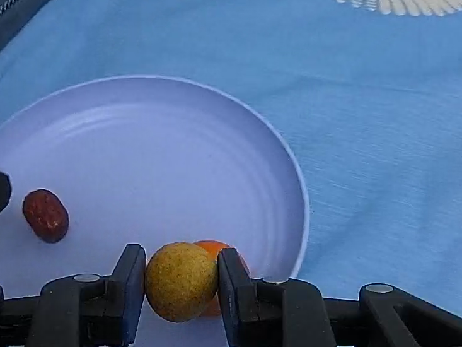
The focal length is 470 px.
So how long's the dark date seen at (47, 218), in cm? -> approx. 3.1 cm
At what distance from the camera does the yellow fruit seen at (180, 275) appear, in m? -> approx. 0.125 m
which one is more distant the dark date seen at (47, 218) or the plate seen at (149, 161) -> the plate
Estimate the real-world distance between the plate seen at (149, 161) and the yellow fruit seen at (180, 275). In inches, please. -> approx. 6.5 in
